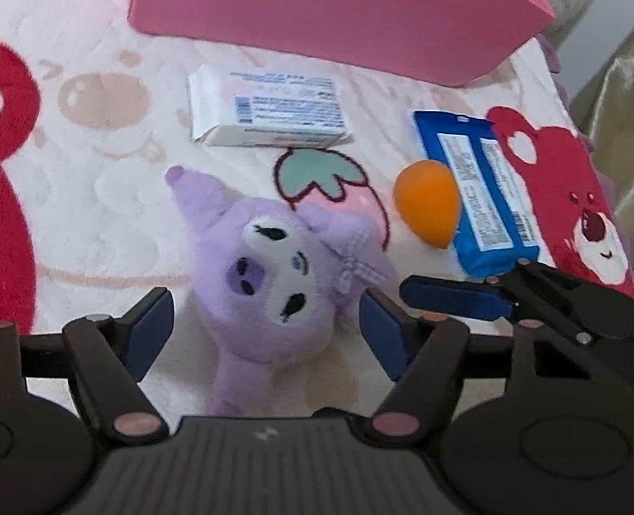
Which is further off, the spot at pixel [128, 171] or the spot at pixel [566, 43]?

spot at pixel [566, 43]

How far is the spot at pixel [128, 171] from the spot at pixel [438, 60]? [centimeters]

23.4

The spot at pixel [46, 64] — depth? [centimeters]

18.1

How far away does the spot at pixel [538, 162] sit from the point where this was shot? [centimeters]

36.2

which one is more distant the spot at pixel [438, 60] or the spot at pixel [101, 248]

spot at pixel [438, 60]

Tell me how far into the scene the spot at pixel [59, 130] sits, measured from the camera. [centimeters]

17.8

